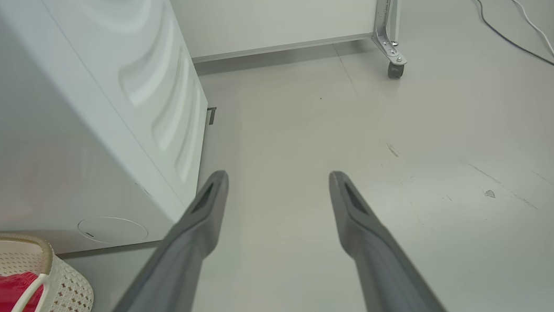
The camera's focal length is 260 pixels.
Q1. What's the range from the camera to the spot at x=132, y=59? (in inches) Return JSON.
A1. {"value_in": 14.8}

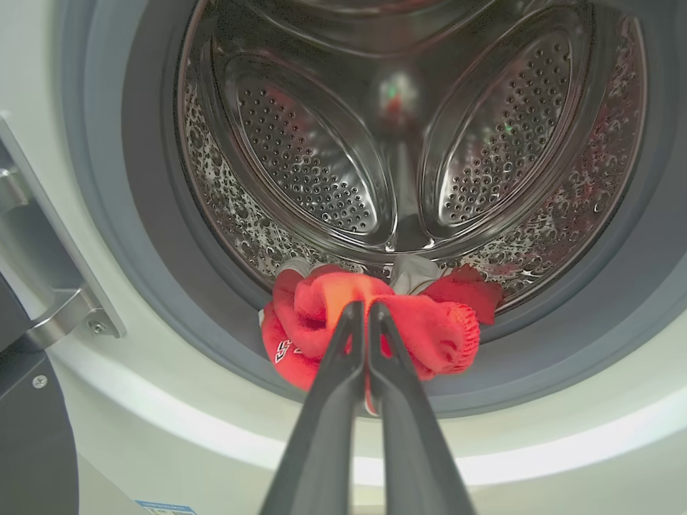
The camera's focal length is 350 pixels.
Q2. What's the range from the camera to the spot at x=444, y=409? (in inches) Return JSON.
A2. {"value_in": 9.3}

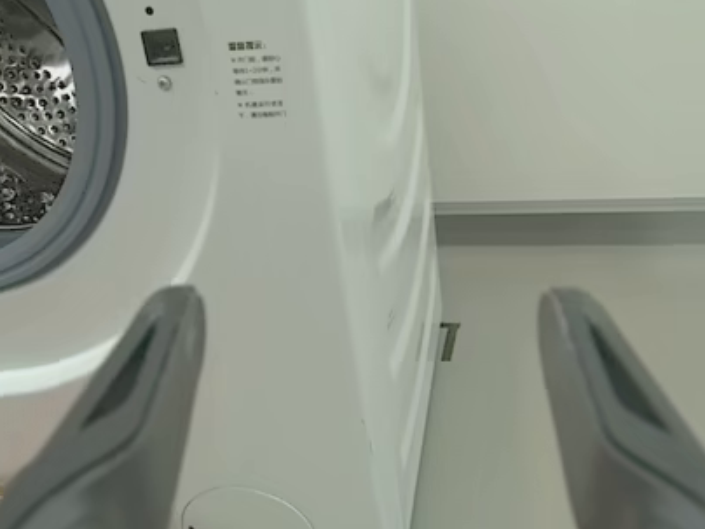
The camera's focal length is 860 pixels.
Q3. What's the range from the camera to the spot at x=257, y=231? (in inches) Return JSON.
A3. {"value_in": 20.2}

